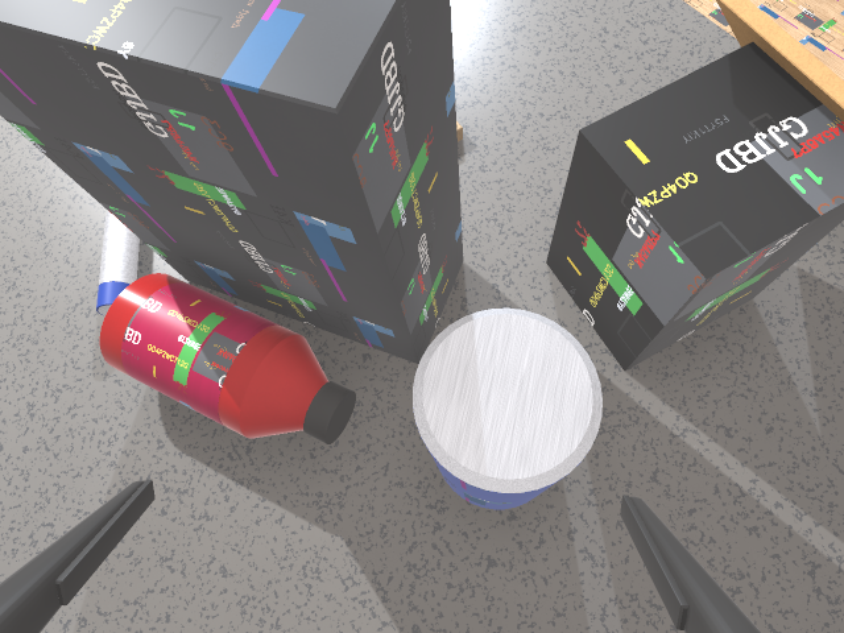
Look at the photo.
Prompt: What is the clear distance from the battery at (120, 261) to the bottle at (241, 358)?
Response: 30 millimetres

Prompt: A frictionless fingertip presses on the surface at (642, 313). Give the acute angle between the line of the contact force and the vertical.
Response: 90 deg

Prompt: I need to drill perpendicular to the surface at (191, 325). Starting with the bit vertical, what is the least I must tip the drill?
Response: 12 deg

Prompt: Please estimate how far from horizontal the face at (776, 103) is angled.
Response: 0 deg

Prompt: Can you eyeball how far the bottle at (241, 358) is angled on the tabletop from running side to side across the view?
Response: 26 deg

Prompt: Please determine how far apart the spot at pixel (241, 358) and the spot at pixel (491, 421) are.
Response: 141 millimetres

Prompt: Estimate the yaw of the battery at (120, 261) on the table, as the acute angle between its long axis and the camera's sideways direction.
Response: 82 deg

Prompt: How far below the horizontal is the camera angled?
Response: 67 deg

